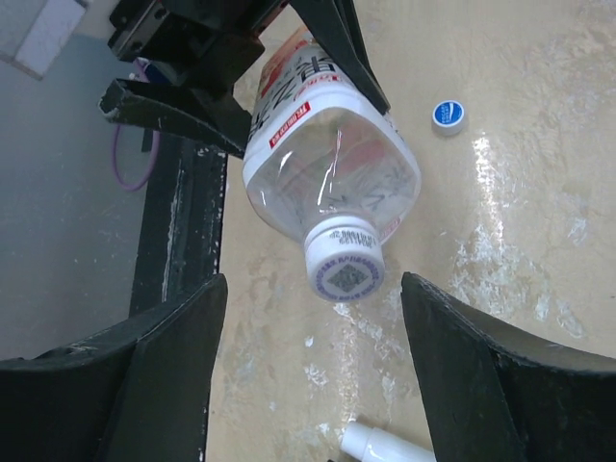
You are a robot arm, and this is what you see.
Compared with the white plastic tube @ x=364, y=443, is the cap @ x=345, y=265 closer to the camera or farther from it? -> closer
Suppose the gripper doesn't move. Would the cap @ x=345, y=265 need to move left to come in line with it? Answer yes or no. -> yes
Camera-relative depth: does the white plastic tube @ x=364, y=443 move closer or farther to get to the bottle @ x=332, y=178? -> closer
